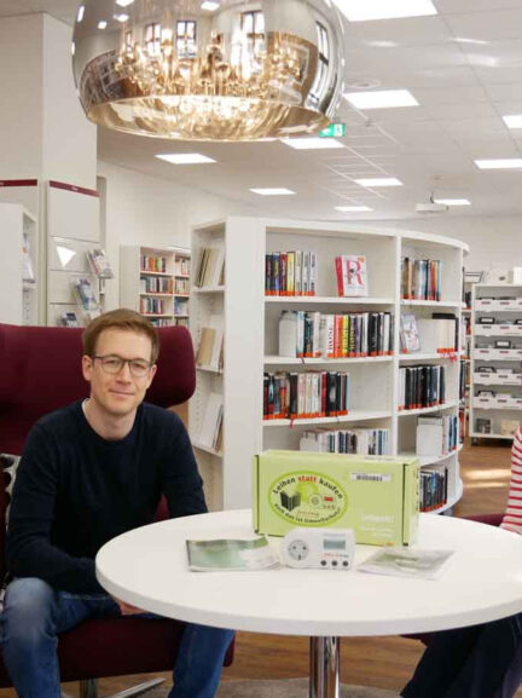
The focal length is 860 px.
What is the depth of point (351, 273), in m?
4.684
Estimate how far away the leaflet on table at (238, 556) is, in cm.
177.0
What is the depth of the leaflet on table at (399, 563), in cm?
173.6
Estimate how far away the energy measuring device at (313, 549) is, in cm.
173.1
